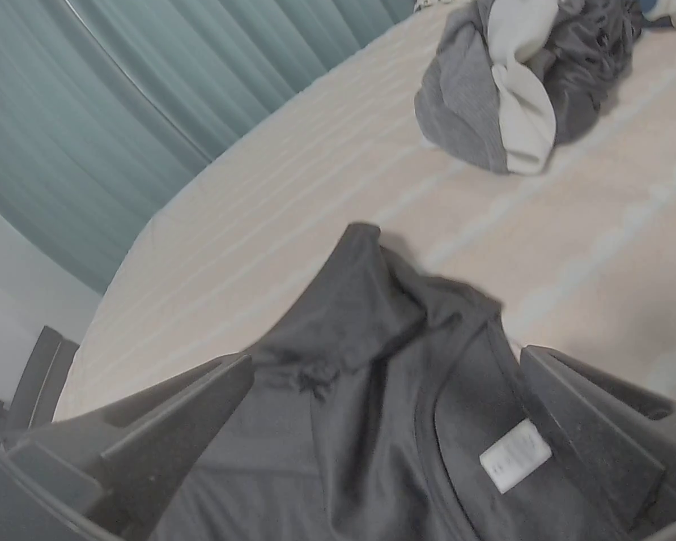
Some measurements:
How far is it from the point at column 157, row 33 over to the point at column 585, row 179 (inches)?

approximately 65.6 inches

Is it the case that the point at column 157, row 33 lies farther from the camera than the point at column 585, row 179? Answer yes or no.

yes

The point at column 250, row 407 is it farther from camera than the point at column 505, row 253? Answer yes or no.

yes

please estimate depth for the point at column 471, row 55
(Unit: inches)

approximately 7.5 inches

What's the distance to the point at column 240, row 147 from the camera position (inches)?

approximately 37.8 inches

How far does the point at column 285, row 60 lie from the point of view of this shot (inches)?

approximately 45.6 inches

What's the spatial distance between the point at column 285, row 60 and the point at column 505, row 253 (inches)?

approximately 56.1 inches

